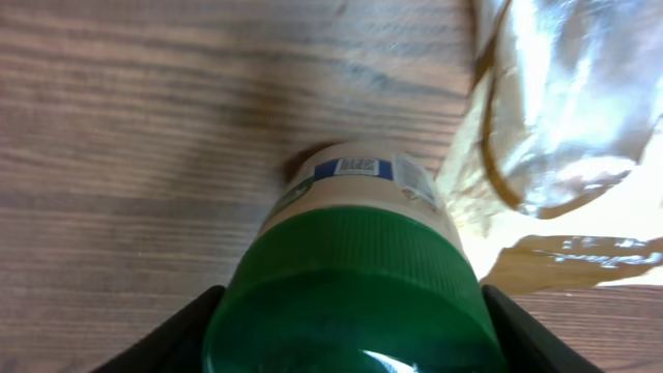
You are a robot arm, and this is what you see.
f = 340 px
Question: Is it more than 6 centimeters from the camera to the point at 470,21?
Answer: yep

